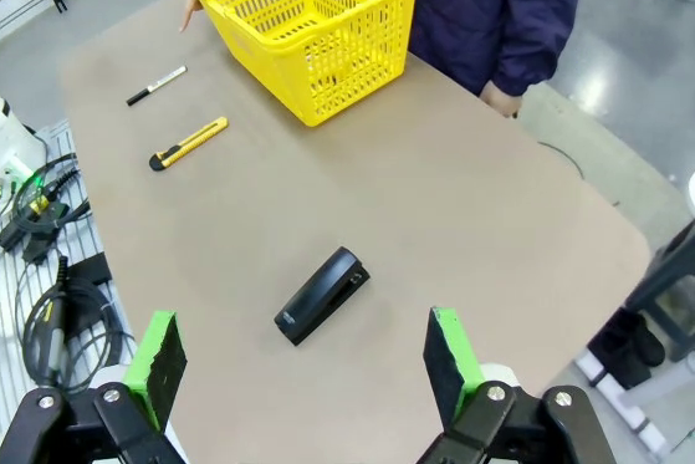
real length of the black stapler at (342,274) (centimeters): 11.3
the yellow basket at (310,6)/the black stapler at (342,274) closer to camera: black stapler
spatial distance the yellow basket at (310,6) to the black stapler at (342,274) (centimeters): 58.6
